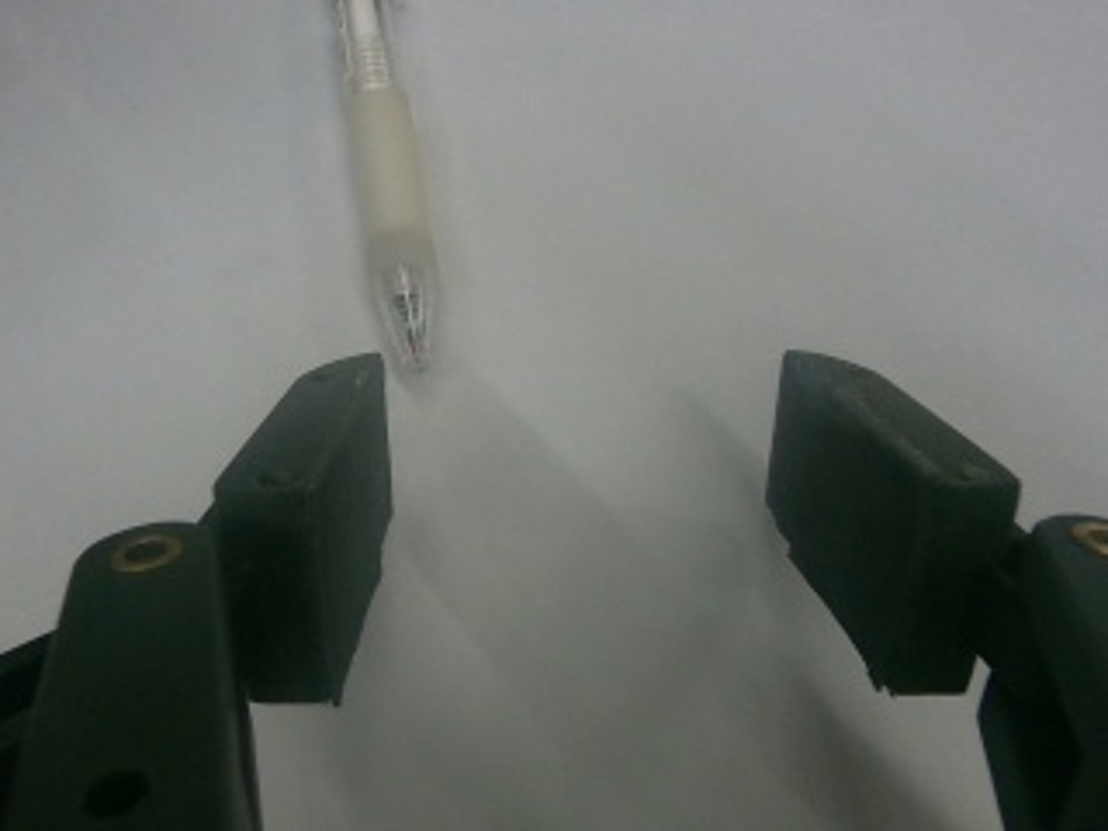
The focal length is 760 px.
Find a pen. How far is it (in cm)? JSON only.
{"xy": [379, 115], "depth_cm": 13.6}
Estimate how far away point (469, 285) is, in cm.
12.8
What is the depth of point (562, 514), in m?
0.111
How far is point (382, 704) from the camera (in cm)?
10.0
